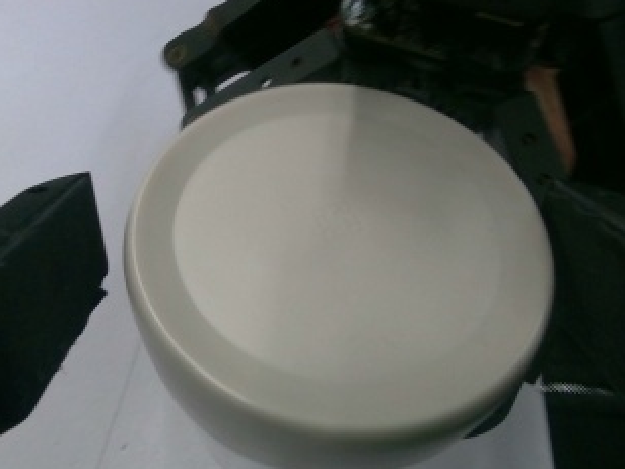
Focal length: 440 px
- Say how far the point at (414, 342) is from the point at (177, 13).
A) 262cm
B) 39cm
C) 73cm
D) 139cm
- B
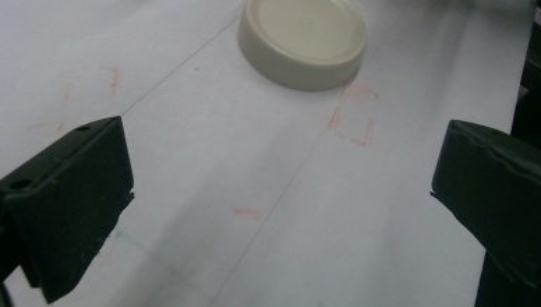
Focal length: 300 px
- Say how far the point at (311, 239) is from the point at (307, 94).
A) 9cm
B) 15cm
- A
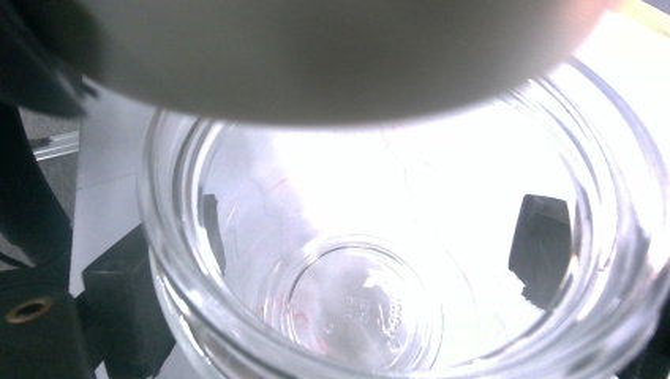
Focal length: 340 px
- Say how far the point at (340, 351) is from the point at (316, 228).
A) 7cm
B) 4cm
- A
